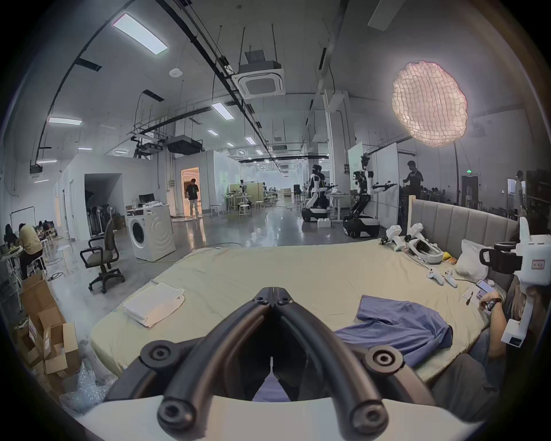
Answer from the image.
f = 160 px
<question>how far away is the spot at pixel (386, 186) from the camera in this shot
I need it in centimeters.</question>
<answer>245.7 cm.</answer>
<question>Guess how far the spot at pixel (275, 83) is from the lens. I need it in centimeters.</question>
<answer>260.9 cm.</answer>
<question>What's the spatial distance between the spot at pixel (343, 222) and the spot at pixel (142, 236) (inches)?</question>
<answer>139.6 in.</answer>
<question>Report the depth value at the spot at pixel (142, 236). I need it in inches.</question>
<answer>76.6 in.</answer>
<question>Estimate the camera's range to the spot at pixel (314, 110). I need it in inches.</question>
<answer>242.7 in.</answer>
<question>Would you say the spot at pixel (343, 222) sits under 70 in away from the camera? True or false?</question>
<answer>False.</answer>
